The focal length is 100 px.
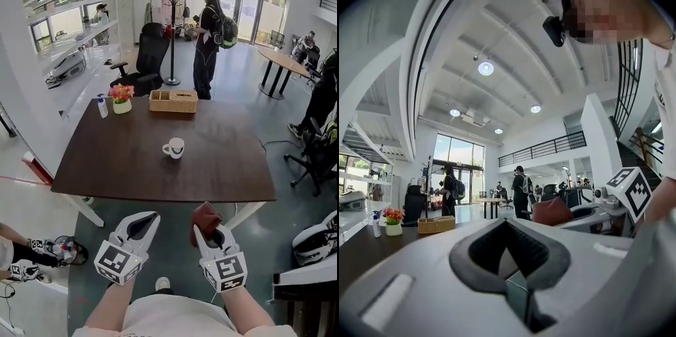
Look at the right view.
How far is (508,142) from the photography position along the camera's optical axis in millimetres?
7676

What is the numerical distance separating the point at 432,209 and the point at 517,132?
7.297m

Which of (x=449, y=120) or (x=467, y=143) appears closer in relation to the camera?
(x=449, y=120)

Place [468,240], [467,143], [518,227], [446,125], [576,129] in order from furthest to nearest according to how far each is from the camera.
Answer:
[467,143], [446,125], [576,129], [518,227], [468,240]

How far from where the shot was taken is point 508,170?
296.90 inches

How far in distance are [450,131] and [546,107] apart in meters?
6.363

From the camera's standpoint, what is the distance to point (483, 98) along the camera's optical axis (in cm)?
486.7

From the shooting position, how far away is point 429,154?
16.395ft

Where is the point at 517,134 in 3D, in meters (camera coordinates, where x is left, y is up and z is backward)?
(-0.745, 2.507, -6.956)

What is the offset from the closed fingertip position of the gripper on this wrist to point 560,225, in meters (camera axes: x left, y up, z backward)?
(-0.085, -0.044, -0.036)

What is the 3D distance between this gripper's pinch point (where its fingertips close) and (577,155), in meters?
5.424

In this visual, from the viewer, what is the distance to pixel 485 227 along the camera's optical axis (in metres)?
0.080

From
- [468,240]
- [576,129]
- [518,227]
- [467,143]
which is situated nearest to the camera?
[468,240]

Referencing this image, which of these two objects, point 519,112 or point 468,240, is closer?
point 468,240

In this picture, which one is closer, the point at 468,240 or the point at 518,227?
the point at 468,240

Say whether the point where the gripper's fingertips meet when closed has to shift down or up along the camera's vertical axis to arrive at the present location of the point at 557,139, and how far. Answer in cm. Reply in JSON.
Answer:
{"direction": "up", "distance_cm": 165.7}

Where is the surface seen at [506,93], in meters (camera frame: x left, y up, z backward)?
(0.032, 4.035, -4.618)

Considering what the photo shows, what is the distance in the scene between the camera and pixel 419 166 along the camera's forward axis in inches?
178.07

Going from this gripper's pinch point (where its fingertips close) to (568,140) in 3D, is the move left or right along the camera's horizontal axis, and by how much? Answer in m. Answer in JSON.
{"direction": "right", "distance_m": 3.163}

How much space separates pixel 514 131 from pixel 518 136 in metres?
0.524

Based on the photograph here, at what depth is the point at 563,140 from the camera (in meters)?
4.798

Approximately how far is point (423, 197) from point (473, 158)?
5.894 m

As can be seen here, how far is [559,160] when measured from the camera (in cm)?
495.1

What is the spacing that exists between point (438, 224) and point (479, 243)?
87.7 cm

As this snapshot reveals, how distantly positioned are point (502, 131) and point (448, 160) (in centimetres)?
465.9

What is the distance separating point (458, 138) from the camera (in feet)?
21.263

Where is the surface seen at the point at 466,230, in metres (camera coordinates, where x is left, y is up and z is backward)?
(0.034, -0.053, -0.072)
